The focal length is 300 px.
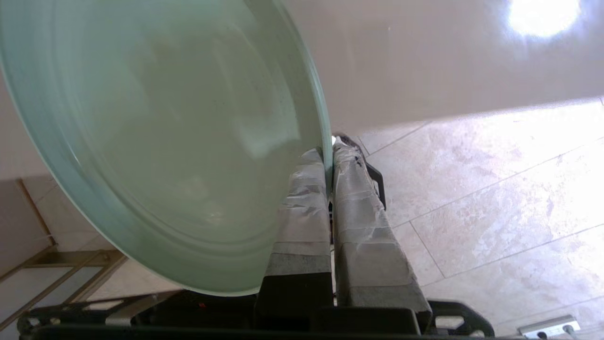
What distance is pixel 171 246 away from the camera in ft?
0.702

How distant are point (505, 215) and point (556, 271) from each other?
0.352 m

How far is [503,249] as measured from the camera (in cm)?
122.2

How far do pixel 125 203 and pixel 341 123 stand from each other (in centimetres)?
16.8

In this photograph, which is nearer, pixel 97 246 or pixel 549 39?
pixel 549 39

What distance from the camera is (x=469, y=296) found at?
1.348 metres

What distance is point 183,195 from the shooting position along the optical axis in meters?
0.215

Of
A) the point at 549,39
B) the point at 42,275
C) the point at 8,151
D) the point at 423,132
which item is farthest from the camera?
the point at 42,275

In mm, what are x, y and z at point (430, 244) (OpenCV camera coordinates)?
(534, 317, 1274)

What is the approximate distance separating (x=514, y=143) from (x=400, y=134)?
0.389m

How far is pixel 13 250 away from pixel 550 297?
98.92 inches

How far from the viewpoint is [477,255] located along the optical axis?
125.5 centimetres

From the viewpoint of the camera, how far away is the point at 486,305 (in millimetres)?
1353

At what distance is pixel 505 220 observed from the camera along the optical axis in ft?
3.843

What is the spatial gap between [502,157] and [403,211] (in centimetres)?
40.5

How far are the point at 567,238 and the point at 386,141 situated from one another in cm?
80.4

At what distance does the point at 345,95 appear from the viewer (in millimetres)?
224

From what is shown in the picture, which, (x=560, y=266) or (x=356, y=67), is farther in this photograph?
(x=560, y=266)

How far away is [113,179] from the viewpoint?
21.1cm

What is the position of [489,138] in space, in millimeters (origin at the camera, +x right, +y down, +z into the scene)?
(651, -110, 1059)

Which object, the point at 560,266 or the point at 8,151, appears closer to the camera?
the point at 8,151

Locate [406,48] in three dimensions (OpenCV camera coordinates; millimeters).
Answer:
(69, -82, 205)

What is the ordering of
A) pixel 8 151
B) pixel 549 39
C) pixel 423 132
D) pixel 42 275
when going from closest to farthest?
pixel 549 39 → pixel 8 151 → pixel 423 132 → pixel 42 275
